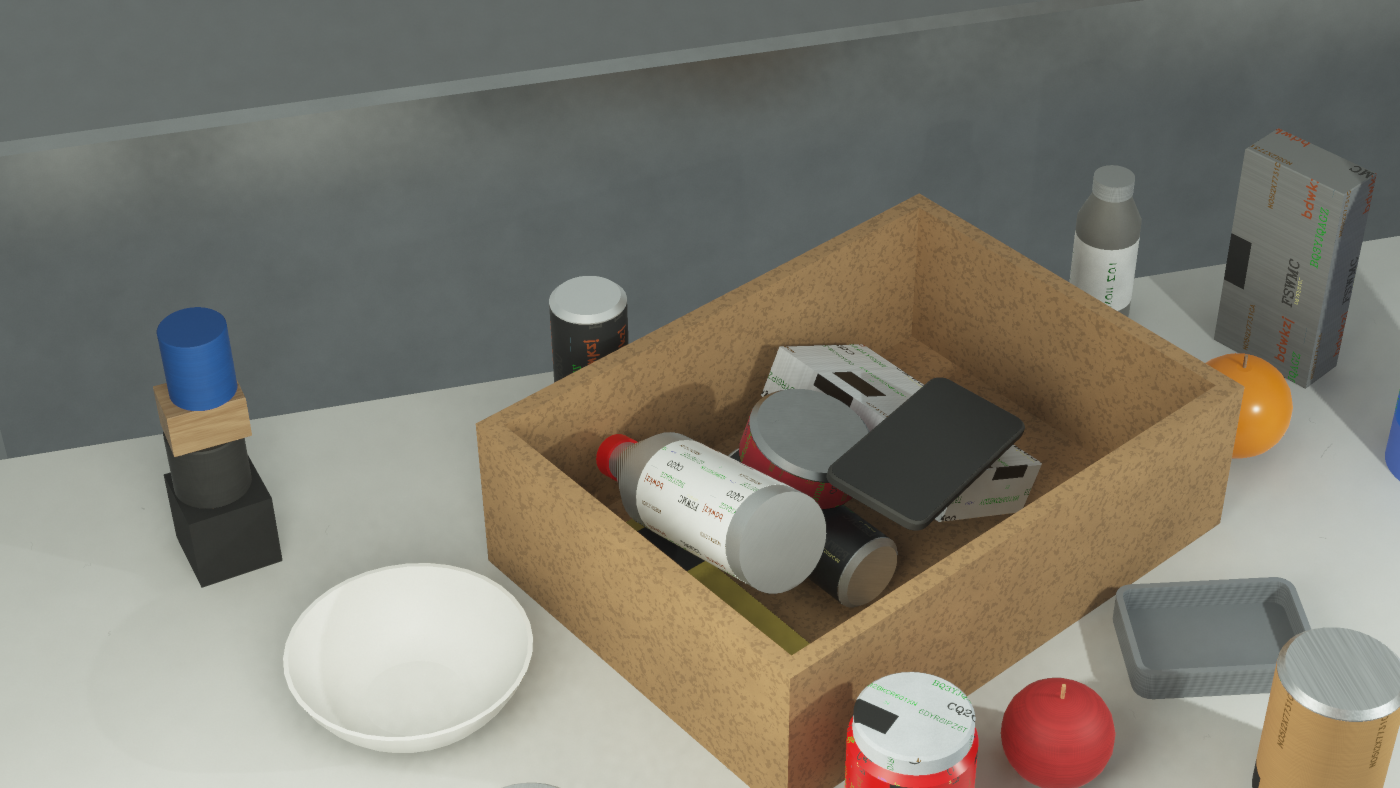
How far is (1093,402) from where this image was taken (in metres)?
1.591

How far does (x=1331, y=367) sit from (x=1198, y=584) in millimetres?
289

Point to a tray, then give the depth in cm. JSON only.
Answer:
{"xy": [1205, 635], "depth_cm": 147.3}

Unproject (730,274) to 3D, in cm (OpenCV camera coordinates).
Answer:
(2.5, -10.0, 190.3)

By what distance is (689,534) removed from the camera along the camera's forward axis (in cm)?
141.0

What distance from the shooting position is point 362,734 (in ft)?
4.439

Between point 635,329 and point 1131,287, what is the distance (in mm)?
426

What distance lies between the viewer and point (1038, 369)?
162.3 cm

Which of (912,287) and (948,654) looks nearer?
(948,654)

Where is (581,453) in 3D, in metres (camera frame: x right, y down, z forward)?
(-0.079, 0.040, 1.530)

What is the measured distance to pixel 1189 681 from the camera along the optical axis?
1426mm

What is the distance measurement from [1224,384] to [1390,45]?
1.889 feet

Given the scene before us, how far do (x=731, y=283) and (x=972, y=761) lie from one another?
703 millimetres

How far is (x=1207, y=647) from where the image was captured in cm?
146.5

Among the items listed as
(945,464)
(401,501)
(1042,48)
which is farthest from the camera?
(1042,48)

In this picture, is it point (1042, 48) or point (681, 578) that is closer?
point (681, 578)

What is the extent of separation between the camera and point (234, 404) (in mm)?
1459

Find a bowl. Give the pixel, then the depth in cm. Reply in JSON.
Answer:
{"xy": [408, 656], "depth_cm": 146.3}

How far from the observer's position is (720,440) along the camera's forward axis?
5.337ft
